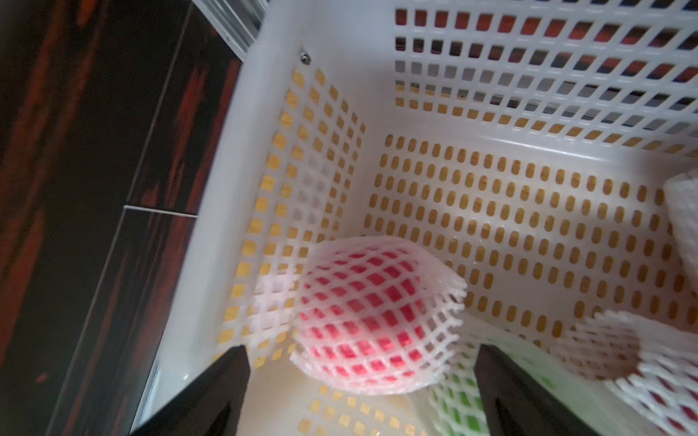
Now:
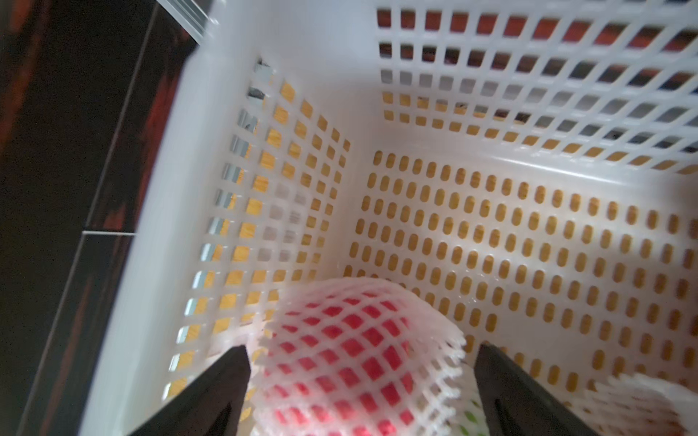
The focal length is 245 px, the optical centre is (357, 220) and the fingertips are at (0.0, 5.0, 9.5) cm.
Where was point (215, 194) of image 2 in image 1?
[267, 154]
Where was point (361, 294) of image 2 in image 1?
[380, 247]
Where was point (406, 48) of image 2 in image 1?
[418, 42]
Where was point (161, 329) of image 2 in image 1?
[225, 263]
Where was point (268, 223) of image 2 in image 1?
[301, 187]
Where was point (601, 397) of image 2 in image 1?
[580, 335]
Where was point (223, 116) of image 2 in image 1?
[275, 91]
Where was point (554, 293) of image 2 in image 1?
[542, 254]
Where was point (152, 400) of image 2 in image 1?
[216, 319]
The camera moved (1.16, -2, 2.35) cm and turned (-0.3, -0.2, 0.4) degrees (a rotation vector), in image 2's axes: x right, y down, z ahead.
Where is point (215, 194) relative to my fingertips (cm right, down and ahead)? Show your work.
Same point in image 1: (267, 154)
Lens distortion: small
Corrected for the turn = (267, 154) rotated by (0.3, 0.2, -0.4) degrees = (267, 153)
Disparity in x = 267 − 215 = 52 px
Pixels from centre = 267 − 357 = -90 px
Depth = (focal length × move right − pixels from centre × move ahead) / disparity = (245 × 1.16 − (-90) × 2.35) / 52 = (284.2 − (-211.5)) / 52 = 495.7 / 52 = 9.5 cm
Right of the camera = (x − centre x) × depth / focal length = (215 − 357) × 9.5 / 245 = -5.5 cm
Down from the camera = (y − centre y) × depth / focal length = (194 − 220) × 9.5 / 245 = -1.0 cm
Offset = (right, down, depth) − fingertips = (-5.5, -1.0, 9.5) − (0.0, 5.0, 9.5) = (-5.5, -6.0, 0.0) cm
Between the fingers? no
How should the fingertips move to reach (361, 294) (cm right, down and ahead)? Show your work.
Same point in image 1: (380, 247)
Lens distortion: small
Corrected for the turn = (380, 247) rotated by (0.3, 0.2, -0.4) degrees = (381, 246)
Disparity in y = 246 − 294 = -48 px
Pixels from centre = 246 − 220 = 26 px
Depth = (focal length × move down − pixels from centre × move ahead) / disparity = (245 × (-2) − 26 × 2.35) / (-48) = (-490 − 61.1) / (-48) = -551.1 / (-48) = 11.5 cm
Right of the camera ≈ 0.2 cm
Down from the camera ≈ 3.3 cm
Offset = (right, down, depth) − fingertips = (0.2, 3.3, 11.5) − (0.0, 5.0, 9.5) = (0.2, -1.7, 2.0) cm
Between the fingers? no
